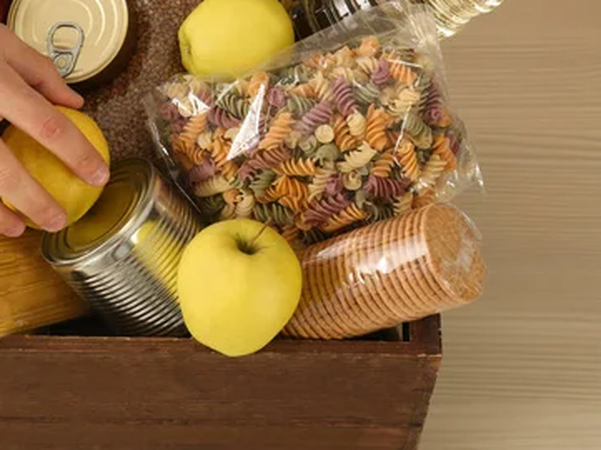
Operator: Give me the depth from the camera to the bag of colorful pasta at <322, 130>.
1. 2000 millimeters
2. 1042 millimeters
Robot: 2
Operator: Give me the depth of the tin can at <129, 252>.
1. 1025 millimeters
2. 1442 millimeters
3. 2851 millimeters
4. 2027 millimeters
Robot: 1
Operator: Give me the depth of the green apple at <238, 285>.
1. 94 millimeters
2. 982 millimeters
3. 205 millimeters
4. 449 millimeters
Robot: 2
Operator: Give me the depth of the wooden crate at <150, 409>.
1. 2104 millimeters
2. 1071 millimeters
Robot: 2
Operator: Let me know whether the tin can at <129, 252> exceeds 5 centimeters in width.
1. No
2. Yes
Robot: 2
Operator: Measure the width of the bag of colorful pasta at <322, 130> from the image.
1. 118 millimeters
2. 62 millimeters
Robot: 1
